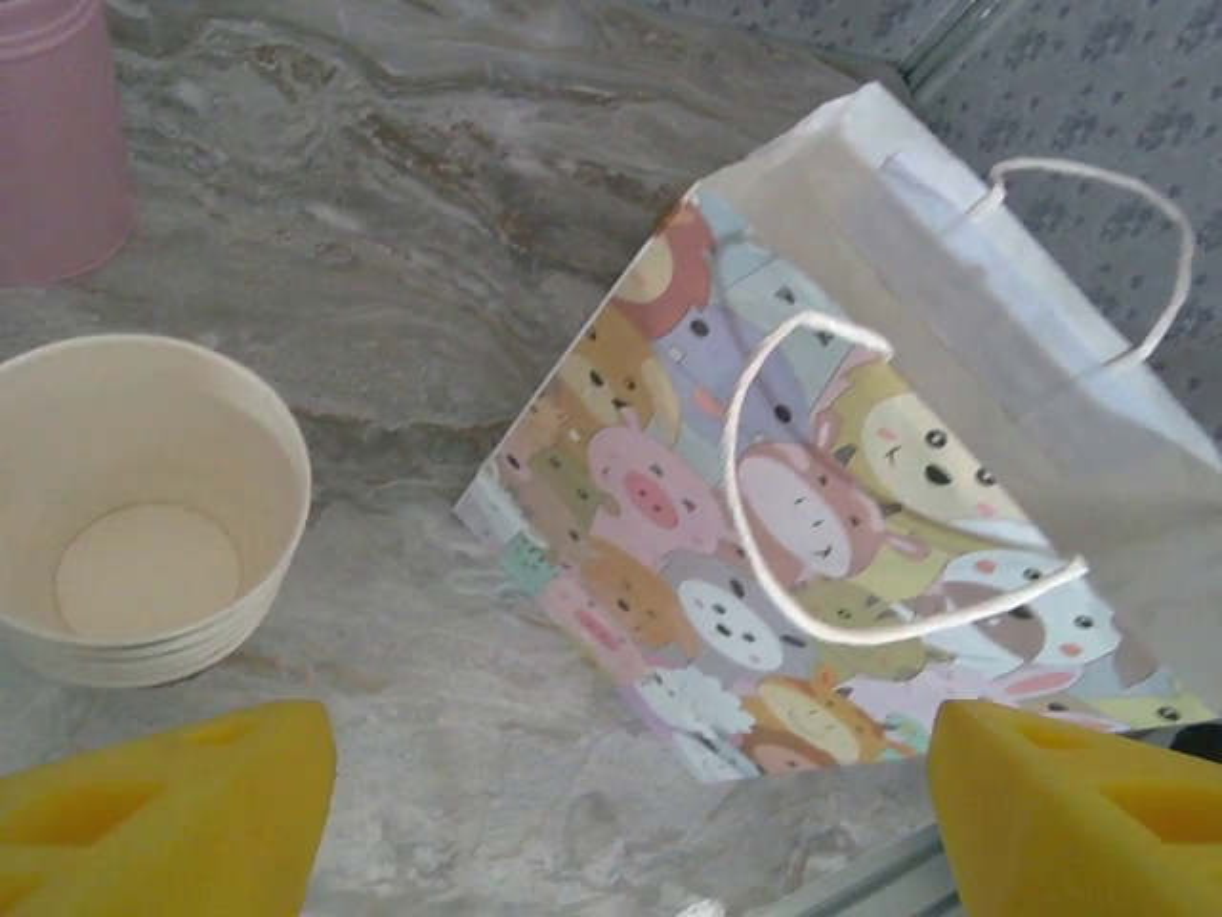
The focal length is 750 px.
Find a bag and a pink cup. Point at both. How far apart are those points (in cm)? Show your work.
Bag: at (846, 476), depth ~ 22.5 cm
Pink cup: at (65, 170), depth ~ 32.5 cm
Difference across the image ~ 33.8 cm
Depth difference = 32.5 - 22.5 = 10.0 cm
Straight-line distance = sqrt(difference across the image**2 + depth difference**2) = sqrt(33.8**2 + 10.0**2) = 35.2 cm
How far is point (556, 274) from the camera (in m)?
0.521
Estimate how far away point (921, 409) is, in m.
0.200
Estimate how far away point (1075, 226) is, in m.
0.794
